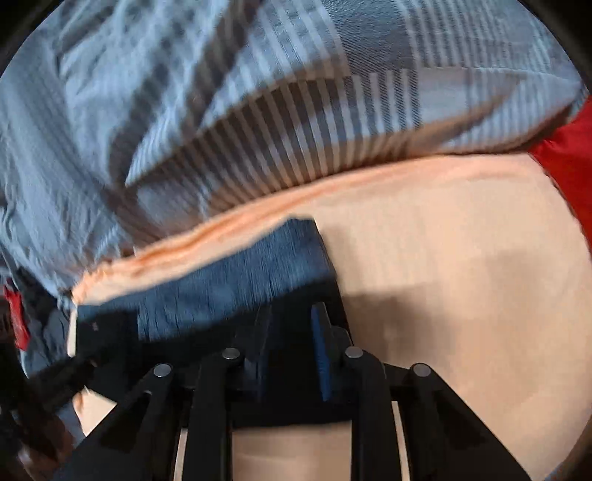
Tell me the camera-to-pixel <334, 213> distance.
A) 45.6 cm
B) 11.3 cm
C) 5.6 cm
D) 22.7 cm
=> D
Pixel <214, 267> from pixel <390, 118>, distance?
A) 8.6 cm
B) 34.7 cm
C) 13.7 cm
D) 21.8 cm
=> D
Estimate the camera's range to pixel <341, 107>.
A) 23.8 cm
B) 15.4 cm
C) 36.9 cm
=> B
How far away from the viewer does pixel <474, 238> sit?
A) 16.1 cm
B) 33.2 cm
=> A
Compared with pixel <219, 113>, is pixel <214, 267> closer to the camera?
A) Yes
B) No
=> B
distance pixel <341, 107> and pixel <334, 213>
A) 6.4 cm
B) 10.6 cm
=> B
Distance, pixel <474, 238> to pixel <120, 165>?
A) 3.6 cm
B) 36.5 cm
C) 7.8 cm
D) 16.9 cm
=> B
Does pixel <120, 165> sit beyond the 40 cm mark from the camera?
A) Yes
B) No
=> B
